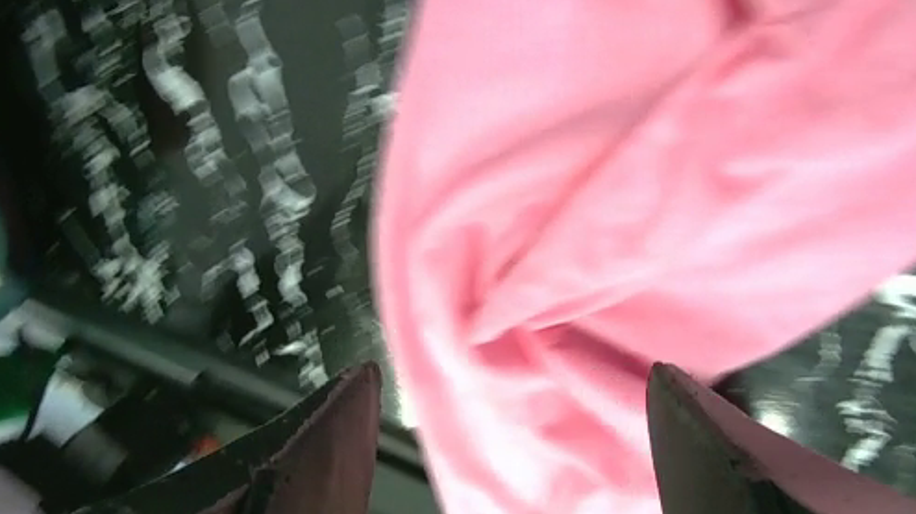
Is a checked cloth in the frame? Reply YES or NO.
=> NO.
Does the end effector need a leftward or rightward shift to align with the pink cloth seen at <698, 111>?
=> That's right.
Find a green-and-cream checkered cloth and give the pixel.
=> No green-and-cream checkered cloth in view, so I can't say.
